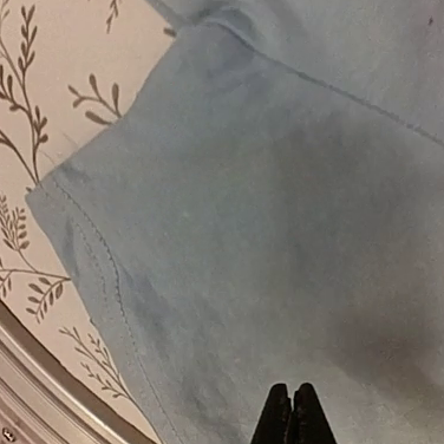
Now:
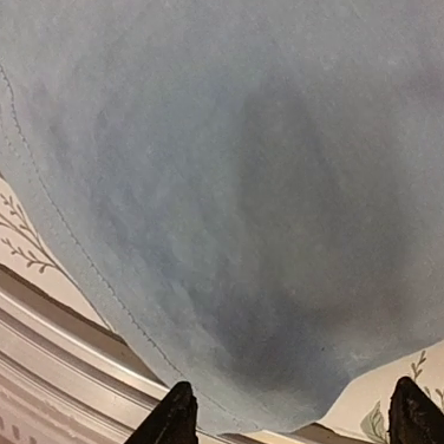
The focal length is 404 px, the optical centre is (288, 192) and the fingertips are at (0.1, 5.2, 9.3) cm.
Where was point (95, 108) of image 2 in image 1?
[196, 319]
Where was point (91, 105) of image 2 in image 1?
[193, 316]
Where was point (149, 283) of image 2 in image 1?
out of view
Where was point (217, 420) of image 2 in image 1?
out of view
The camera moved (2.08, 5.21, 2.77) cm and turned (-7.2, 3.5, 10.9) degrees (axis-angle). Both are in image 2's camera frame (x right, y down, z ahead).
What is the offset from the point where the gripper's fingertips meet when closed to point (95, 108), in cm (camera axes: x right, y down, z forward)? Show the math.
Same point in image 1: (196, 319)
Lens distortion: too large to triangulate
Estimated depth ≈ 9.7 cm
Right of the camera ≈ -5.1 cm
Down from the camera ≈ -2.2 cm
Offset = (right, down, depth) − fingertips = (-5.1, -2.2, 9.7) − (0.1, 5.2, 9.3) = (-5.2, -7.4, 0.4) cm
Between the fingers? no
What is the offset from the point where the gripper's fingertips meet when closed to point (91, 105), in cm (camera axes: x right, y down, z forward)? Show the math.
Same point in image 1: (193, 316)
Lens distortion: too large to triangulate
Estimated depth ≈ 9.7 cm
Right of the camera ≈ -5.2 cm
Down from the camera ≈ -2.3 cm
Offset = (right, down, depth) − fingertips = (-5.2, -2.3, 9.7) − (0.1, 5.2, 9.3) = (-5.3, -7.5, 0.4) cm
Between the fingers? no
